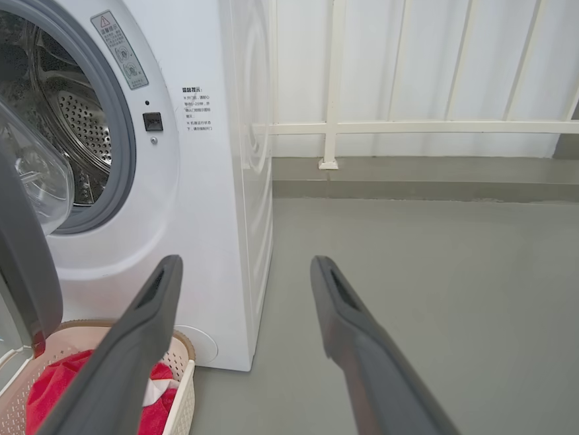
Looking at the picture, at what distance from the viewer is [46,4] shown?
29.6cm

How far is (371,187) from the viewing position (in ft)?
3.963

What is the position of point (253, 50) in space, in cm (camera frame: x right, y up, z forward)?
(-5.1, 23.3, 44.9)

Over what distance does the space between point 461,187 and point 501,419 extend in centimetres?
80.4

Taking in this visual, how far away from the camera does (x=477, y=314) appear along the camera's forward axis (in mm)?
730

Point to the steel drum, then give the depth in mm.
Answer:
(78,120), 675 mm

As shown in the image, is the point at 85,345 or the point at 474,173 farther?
the point at 474,173

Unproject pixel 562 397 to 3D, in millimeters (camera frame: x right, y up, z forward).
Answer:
(426, -283, 570)

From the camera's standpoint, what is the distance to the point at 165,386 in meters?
0.486

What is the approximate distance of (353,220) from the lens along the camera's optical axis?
1067 mm

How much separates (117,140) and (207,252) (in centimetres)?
18.4

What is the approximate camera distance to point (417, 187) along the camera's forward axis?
120.2cm

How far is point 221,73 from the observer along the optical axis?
321 mm

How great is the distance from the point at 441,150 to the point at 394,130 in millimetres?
286

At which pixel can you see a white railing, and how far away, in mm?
[441, 128], 1200 mm

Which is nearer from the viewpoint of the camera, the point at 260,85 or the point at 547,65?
the point at 260,85

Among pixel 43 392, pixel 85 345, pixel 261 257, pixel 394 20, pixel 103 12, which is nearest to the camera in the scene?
pixel 103 12

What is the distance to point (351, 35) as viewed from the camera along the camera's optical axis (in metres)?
1.103

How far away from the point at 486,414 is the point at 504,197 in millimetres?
854
